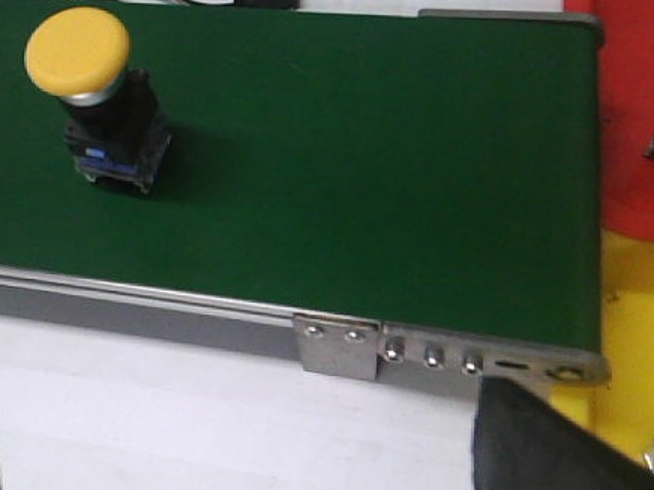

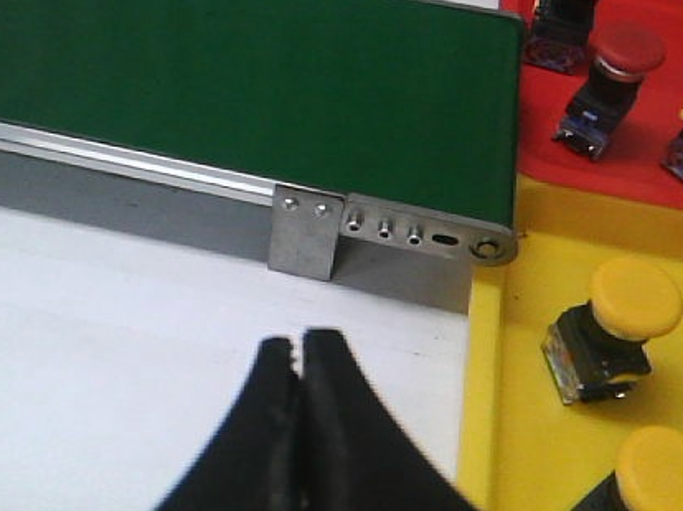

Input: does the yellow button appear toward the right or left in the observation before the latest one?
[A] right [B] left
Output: B
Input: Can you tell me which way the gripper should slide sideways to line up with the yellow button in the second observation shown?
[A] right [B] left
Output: A
